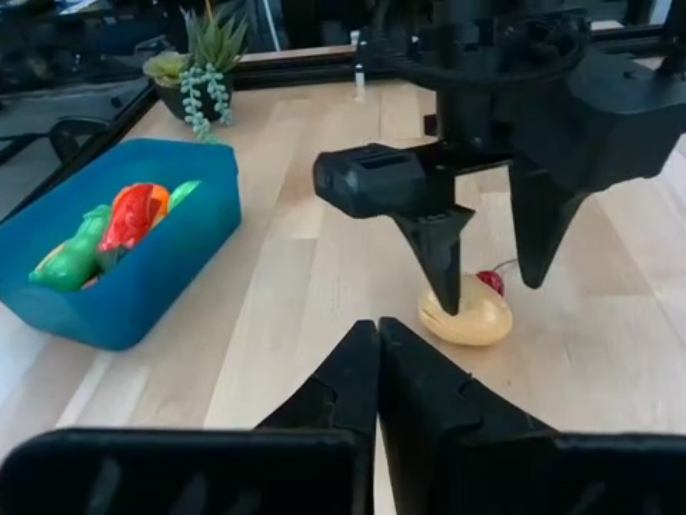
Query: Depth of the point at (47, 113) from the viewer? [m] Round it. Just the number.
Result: 3.11
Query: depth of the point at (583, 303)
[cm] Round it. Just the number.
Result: 31
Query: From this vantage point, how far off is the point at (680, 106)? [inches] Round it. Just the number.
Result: 7
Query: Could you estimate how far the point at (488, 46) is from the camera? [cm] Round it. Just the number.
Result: 20
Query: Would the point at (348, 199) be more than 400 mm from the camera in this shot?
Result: Nope.
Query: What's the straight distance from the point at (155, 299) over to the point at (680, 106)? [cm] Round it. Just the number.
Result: 31
